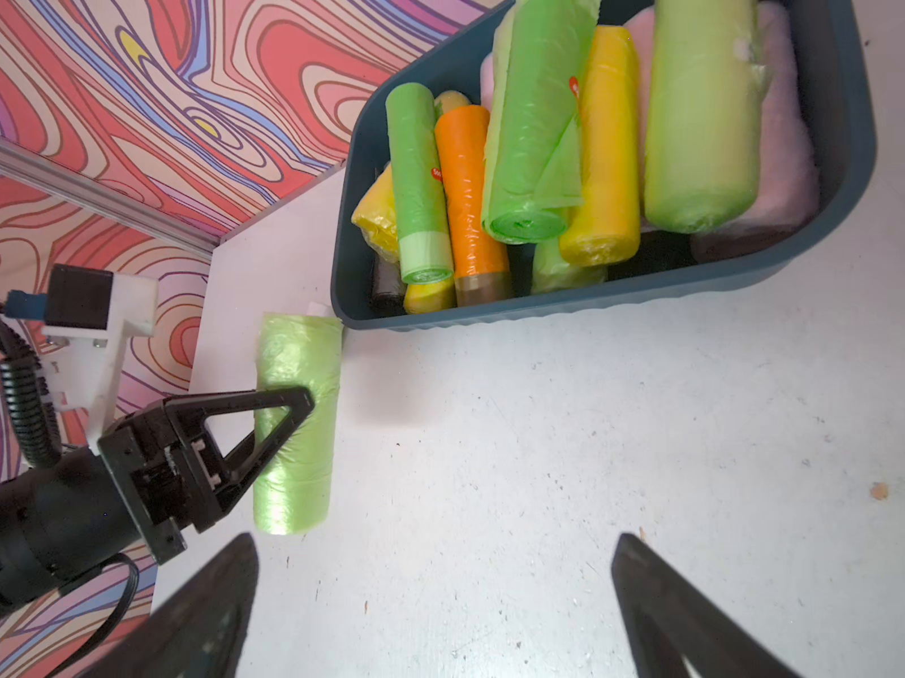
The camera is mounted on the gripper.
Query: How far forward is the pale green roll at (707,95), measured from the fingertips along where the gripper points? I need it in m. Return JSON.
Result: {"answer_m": 0.160}
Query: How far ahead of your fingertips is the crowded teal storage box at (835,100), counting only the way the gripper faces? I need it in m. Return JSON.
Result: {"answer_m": 0.145}
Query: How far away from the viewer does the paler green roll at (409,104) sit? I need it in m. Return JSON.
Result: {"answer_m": 0.312}
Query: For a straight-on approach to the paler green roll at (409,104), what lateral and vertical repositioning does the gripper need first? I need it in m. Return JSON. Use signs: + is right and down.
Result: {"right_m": -0.023, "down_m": -0.109}
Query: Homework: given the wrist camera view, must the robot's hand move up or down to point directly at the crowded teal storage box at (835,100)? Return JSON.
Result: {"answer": "up"}
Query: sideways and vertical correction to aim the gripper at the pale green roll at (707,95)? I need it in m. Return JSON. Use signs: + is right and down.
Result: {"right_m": 0.135, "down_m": -0.105}
